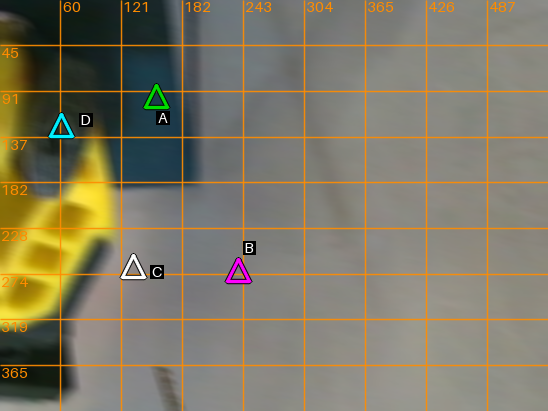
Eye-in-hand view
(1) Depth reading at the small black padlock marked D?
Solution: 134 mm
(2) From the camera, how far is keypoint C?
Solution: 291 mm
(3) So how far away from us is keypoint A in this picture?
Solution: 191 mm
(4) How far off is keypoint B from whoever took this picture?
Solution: 219 mm
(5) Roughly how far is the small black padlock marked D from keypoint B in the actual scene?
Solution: 100 mm
